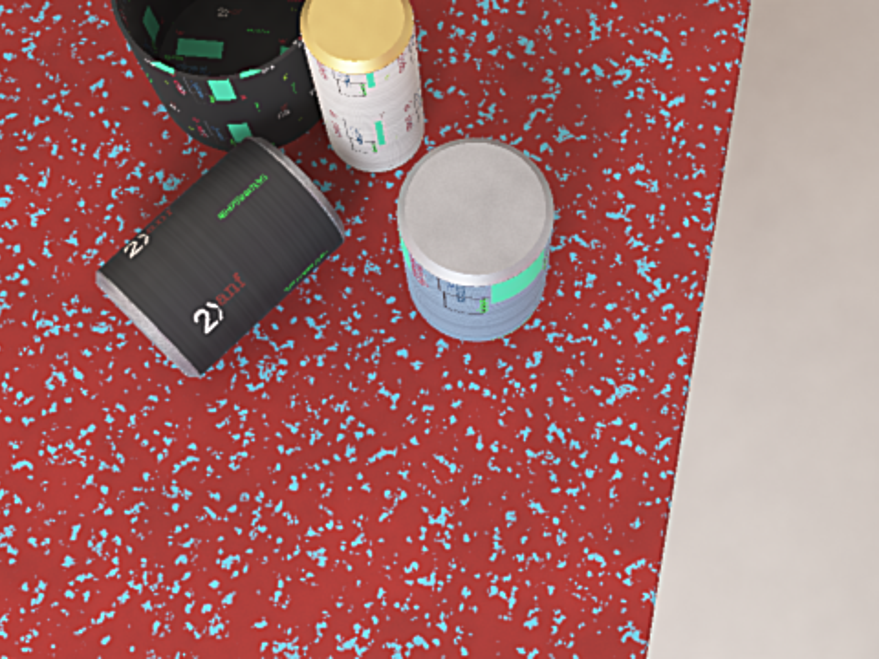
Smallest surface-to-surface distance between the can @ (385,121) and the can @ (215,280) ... 32 millimeters
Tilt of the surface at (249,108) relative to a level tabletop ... 89 degrees
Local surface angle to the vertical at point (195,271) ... 76 degrees
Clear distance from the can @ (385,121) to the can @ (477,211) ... 38 millimeters
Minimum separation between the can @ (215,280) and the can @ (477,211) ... 32 millimeters
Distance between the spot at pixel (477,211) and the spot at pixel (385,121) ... 88 millimeters
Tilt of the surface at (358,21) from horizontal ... 0 degrees
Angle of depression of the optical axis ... 75 degrees
